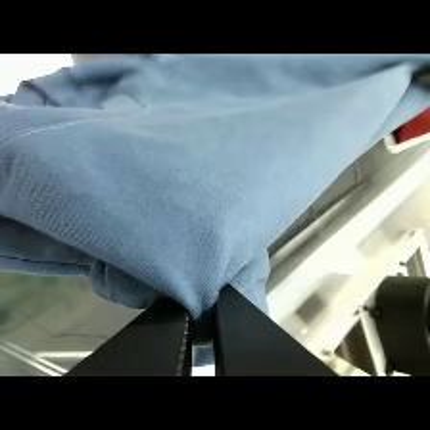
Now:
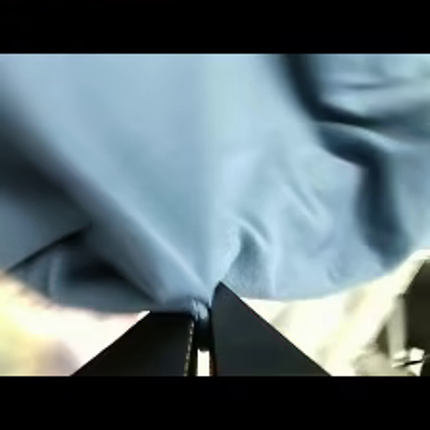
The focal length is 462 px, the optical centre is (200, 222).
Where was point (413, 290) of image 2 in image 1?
[380, 303]
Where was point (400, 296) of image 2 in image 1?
[366, 310]
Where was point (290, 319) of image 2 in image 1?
hidden
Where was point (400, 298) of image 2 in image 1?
[367, 314]
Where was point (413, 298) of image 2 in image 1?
[381, 311]
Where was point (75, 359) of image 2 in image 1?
out of view
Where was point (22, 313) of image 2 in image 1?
out of view
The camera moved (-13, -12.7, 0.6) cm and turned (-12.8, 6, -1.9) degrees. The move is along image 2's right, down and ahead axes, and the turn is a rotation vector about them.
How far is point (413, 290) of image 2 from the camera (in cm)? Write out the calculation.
In image 1: (380, 303)
Lens distortion: small
With the camera's turn undone = (380, 303) rotated by (12.8, -6, 1.9) degrees = (323, 203)
Parallax in x = 323 − 413 = -90 px
Pixels from centre = 323 − 200 = 123 px
Depth = (focal length × move right − pixels from centre × move ahead) / parallax = (462 × (-13) − 123 × 0.6) / (-90) = (-6006 − 73.8) / (-90) = -6079.8 / (-90) = 67.6 cm
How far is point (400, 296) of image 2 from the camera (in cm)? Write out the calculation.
In image 1: (366, 310)
Lens distortion: small
With the camera's turn undone = (366, 310) rotated by (12.8, -6, 1.9) degrees = (309, 209)
Parallax in x = 309 − 400 = -91 px
Pixels from centre = 309 − 200 = 109 px
Depth = (focal length × move right − pixels from centre × move ahead) / parallax = (462 × (-13) − 109 × 0.6) / (-91) = (-6006 − 65.4) / (-91) = -6071.4 / (-91) = 66.7 cm
